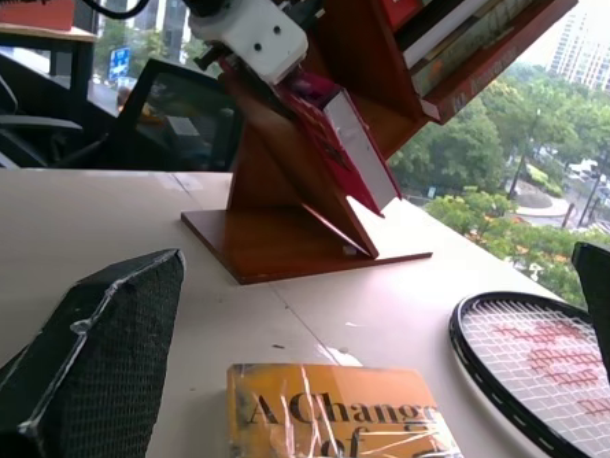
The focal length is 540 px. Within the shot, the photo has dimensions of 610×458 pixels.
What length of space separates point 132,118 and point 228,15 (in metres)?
0.746

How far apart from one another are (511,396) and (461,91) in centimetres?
30.1

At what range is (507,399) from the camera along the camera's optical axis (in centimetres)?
40.7

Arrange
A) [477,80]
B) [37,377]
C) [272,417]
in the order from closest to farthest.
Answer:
[37,377]
[272,417]
[477,80]

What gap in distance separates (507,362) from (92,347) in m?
0.457

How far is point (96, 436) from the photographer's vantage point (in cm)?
6.9

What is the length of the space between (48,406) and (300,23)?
393 mm

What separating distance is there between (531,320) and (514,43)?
28.3 cm

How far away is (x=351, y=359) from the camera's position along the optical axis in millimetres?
445

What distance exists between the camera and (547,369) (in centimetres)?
46.5

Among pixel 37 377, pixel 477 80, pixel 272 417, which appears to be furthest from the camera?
pixel 477 80

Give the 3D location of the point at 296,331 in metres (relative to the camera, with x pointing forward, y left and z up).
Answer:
(0.471, 0.006, -0.088)

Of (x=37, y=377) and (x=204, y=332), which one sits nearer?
(x=37, y=377)

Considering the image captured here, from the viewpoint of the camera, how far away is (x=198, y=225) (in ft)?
1.981

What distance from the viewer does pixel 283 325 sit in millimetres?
474

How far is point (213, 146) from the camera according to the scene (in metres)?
1.121

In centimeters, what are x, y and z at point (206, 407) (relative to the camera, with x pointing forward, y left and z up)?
(36.5, 6.5, -11.8)

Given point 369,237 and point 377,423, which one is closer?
point 377,423

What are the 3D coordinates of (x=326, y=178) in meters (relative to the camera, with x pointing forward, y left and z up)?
(0.560, -0.024, 0.052)

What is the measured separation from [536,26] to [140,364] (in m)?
0.565

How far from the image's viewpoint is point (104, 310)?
0.241ft

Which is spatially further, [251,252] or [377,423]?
[251,252]

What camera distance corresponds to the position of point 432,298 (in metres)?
0.566
